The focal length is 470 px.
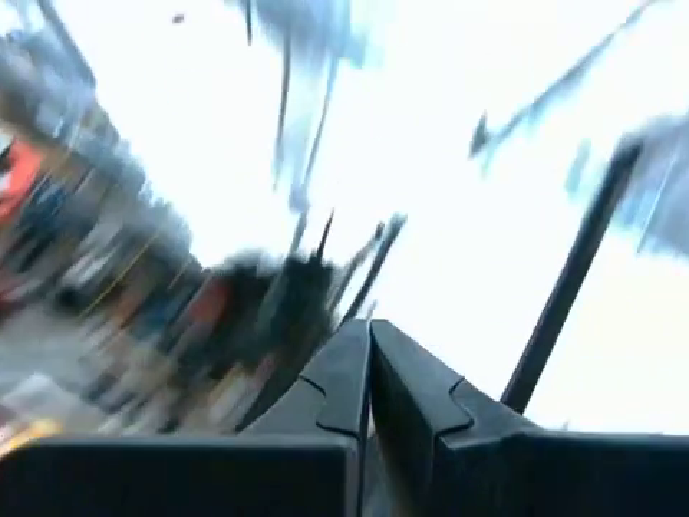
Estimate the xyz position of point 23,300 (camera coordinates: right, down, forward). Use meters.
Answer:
(-2.480, 0.327, 3.484)

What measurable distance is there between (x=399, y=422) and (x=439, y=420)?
0.051 feet

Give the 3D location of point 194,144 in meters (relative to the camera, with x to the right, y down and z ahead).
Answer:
(-1.105, -0.838, 3.387)

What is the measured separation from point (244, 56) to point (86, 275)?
213.0 centimetres

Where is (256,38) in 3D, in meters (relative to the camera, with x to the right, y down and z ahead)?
(-0.558, -1.387, 2.910)

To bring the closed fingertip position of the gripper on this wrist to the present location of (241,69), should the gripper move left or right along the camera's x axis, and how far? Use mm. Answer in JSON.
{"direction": "left", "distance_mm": 683}

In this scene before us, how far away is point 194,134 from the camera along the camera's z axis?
3354 millimetres

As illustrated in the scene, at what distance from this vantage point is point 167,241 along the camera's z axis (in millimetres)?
3801

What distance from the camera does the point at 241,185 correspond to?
3.400 m

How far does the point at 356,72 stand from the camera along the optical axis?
2.610 metres

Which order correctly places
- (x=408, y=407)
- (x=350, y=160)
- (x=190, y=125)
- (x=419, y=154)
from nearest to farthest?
(x=408, y=407) < (x=419, y=154) < (x=350, y=160) < (x=190, y=125)

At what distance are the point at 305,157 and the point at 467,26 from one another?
1.351 meters

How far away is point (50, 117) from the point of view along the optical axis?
350.8 centimetres

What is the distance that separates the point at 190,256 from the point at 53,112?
1504 mm

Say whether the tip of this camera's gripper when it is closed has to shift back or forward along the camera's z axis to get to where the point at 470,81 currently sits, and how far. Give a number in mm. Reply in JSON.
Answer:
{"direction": "forward", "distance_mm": 2035}

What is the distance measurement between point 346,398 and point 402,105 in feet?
8.318

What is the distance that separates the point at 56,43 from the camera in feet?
11.096

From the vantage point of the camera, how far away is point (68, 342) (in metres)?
3.514

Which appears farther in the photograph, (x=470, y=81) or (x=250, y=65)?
(x=250, y=65)

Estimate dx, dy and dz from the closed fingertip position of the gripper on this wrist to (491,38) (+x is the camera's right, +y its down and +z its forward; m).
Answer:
(0.626, -0.970, 1.913)

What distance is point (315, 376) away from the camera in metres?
0.074

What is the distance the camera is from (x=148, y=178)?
364.4cm

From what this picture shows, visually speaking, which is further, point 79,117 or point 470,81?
point 79,117

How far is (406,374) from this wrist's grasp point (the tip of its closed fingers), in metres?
0.033

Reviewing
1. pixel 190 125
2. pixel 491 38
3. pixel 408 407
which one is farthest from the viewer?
pixel 190 125

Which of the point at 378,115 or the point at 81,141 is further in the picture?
the point at 81,141

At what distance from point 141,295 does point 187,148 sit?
4.112 ft
